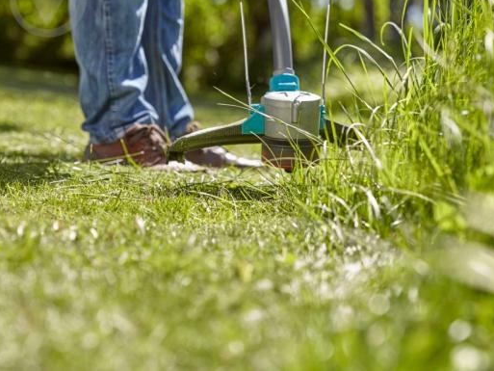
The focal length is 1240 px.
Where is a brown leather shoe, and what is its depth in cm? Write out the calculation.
Pixel: (133, 147)
Edge pixels: (85, 154), (168, 144)
Apparent size = √((168 - 85)² + (154 - 144)²) = 84 px
Actual size ≈ 14.5 cm
Distance from the camera = focal length × actual size / apparent size = 1240 × 14.5 / 84 = 214.0 cm
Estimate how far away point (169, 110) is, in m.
2.40
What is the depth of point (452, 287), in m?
1.35
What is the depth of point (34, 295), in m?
1.39
